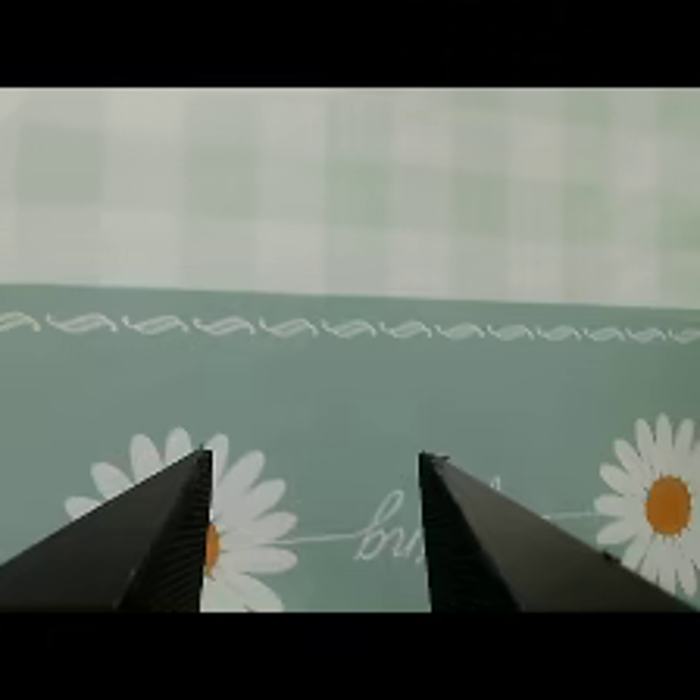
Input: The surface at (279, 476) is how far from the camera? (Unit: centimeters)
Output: 39.1 cm from the camera.
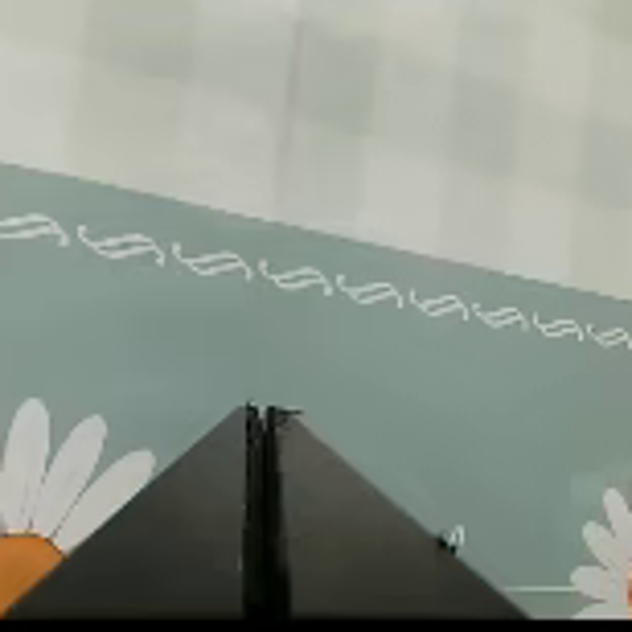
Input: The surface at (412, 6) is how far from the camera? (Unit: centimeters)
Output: 39.4 cm from the camera.
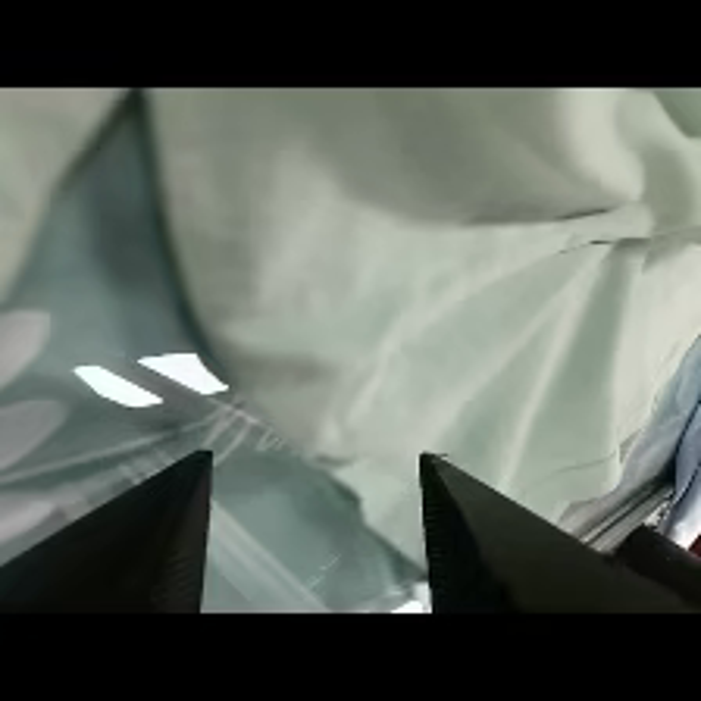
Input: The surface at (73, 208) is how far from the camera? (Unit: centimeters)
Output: 13.5 cm from the camera.
